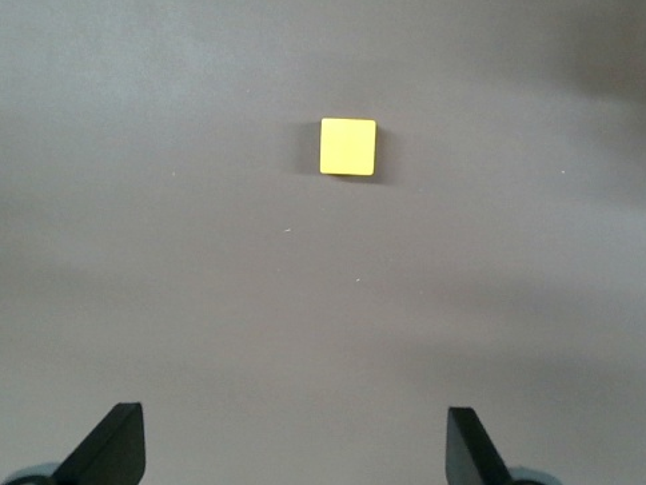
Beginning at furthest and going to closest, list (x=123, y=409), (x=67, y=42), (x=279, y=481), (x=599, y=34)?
(x=279, y=481) > (x=67, y=42) > (x=599, y=34) > (x=123, y=409)

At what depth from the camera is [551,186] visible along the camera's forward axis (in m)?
0.507

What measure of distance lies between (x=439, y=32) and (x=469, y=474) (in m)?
0.451

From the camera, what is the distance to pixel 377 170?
51.5 centimetres

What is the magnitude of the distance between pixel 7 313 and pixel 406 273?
43.5 cm

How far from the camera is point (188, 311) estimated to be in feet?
1.823

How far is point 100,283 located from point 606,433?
1.862 feet

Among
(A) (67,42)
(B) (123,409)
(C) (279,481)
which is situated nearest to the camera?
(B) (123,409)

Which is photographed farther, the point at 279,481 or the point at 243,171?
the point at 279,481

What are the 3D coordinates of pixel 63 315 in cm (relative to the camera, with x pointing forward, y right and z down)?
(56.6, -28.2, 8.0)

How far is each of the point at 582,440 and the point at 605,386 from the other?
65mm

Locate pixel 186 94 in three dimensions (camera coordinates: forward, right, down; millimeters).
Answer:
(513, -136, -147)

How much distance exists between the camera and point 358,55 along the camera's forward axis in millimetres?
495

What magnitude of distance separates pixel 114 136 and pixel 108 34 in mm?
100

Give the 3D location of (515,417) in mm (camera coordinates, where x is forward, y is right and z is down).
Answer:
(554, 208, 189)

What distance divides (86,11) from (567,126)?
48.5 centimetres

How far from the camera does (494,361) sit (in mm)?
544

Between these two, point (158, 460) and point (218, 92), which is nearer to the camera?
point (218, 92)

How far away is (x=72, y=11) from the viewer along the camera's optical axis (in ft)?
1.655

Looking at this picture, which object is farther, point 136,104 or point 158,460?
point 158,460

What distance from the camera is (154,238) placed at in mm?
543

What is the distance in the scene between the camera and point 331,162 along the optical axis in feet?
1.551

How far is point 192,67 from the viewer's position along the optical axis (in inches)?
19.97
